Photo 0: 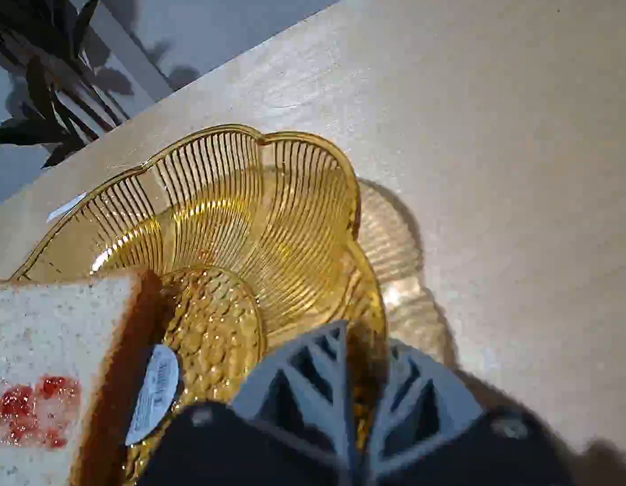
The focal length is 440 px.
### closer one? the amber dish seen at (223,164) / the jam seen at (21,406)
jam

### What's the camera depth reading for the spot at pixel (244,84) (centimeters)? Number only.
31.1

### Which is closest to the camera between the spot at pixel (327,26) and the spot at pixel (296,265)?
spot at pixel (296,265)

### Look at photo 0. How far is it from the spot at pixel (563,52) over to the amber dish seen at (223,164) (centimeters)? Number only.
15.7

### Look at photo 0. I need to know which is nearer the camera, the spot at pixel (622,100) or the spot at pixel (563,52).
spot at pixel (622,100)

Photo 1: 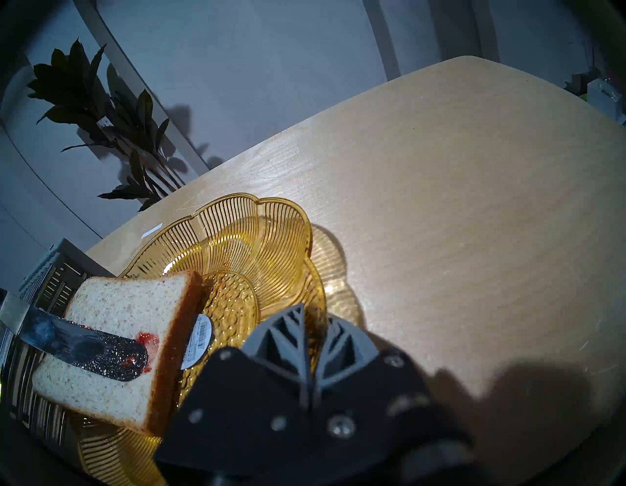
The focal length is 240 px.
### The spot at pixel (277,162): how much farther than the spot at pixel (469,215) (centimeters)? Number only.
15.3

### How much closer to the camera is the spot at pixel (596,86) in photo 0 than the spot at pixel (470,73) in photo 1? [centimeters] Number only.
9.4

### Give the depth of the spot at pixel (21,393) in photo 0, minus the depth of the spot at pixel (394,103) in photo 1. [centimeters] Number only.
-11.6

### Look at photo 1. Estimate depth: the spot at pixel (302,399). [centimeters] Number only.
6.1

